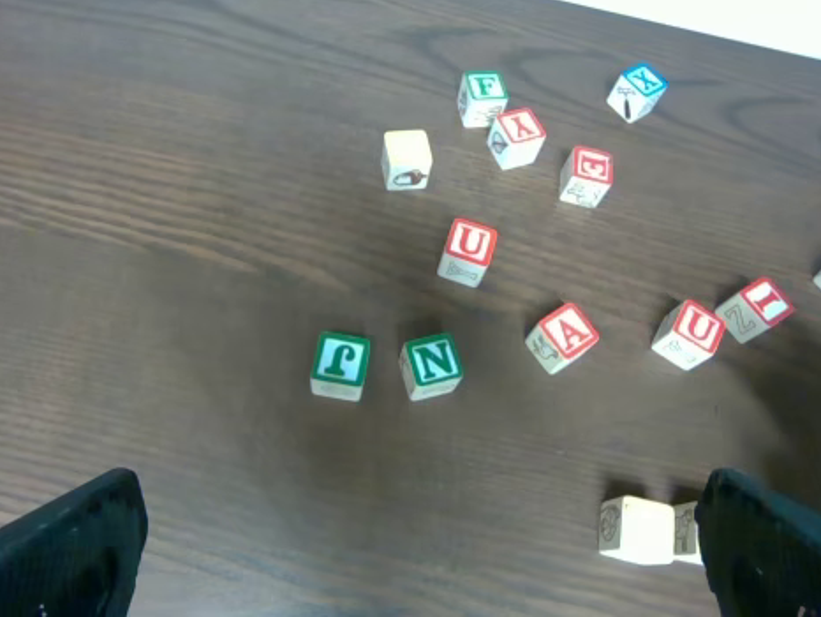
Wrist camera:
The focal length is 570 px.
The green-faced cube seen at (339,369) has a depth from the camera of 32.8 centimeters.
From the image, the width of the green-faced cube seen at (339,369) is estimated at 2.9 centimeters.
